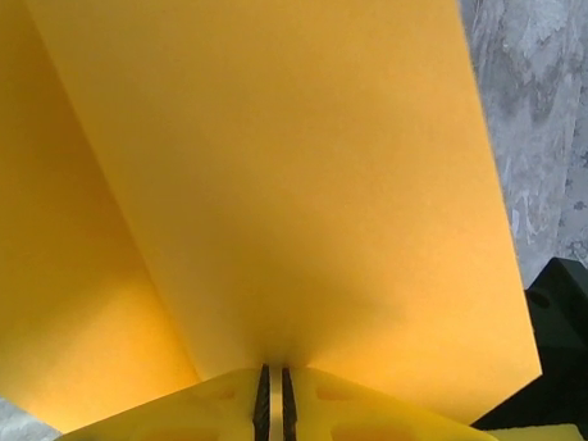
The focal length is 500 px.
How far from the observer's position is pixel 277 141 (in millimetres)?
70

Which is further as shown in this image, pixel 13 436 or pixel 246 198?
pixel 13 436

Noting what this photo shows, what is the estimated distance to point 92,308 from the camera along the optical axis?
9.6 cm

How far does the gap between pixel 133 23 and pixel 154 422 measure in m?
0.053

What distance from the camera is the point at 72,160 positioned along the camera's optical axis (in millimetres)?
87

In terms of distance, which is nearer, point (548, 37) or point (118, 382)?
point (118, 382)

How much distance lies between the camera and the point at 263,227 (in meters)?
0.077

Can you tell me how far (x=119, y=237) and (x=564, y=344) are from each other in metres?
0.109

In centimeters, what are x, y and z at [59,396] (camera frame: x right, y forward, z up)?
(-4.8, 10.1, -3.6)

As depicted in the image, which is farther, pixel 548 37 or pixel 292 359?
pixel 548 37

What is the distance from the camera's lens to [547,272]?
14.6cm

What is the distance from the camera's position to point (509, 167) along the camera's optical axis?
37.8 cm

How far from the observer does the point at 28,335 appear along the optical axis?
92mm

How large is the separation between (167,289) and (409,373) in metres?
0.048

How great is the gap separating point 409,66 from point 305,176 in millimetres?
21

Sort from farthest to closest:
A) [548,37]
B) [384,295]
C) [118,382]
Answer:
[548,37] > [118,382] > [384,295]

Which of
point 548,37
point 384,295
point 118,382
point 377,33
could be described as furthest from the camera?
point 548,37

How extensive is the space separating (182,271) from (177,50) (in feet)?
0.114

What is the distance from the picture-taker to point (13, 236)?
0.084 meters

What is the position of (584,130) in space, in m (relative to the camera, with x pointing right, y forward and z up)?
(0.348, 0.612, 0.108)

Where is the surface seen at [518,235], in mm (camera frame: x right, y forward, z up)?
(192, 441, -12)

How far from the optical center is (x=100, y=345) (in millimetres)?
100
